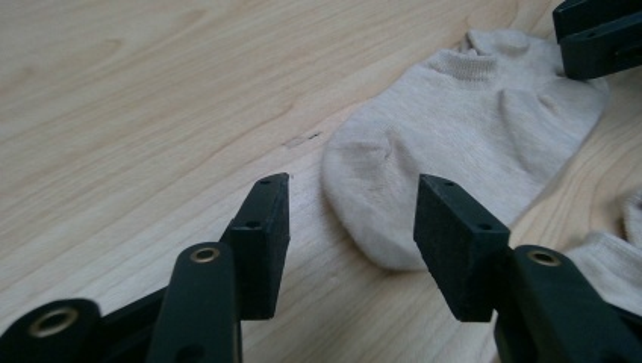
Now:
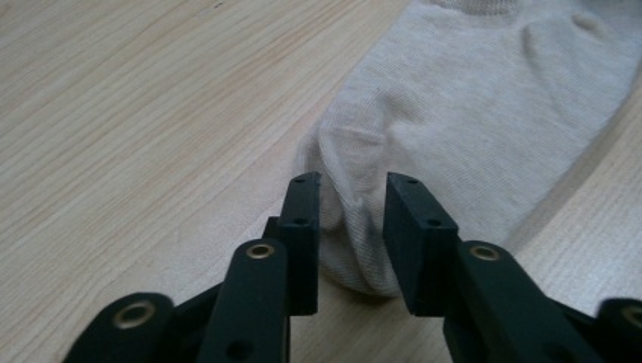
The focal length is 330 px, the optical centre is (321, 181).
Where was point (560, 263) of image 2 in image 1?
out of view
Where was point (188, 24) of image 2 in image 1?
[275, 157]
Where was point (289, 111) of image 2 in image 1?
[422, 334]
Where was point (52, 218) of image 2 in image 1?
out of view
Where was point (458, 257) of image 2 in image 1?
on the gripper
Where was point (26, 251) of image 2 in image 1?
out of view
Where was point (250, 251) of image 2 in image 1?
on the gripper
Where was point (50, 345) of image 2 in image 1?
out of view
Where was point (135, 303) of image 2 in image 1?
on the gripper
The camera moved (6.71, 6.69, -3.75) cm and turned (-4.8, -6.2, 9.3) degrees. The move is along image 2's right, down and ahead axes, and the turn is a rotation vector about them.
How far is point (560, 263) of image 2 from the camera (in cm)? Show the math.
In image 1: out of view, so can't triangulate
Depth by eye ≈ 10.6 cm
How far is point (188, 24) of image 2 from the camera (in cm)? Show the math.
In image 1: (275, 157)
Lens distortion: small
With the camera's turn undone = (275, 157) rotated by (4.8, 6.2, -9.3) degrees = (305, 134)
Parallax in x = 305 − 188 = 117 px
Pixels from centre = 305 − 321 = -16 px
Depth = (focal length × move right − pixels from centre × move ahead) / parallax = (330 × 6.71 − (-16) × (-3.75)) / 117 = (2214.3 − 60) / 117 = 2154.3 / 117 = 18.4 cm
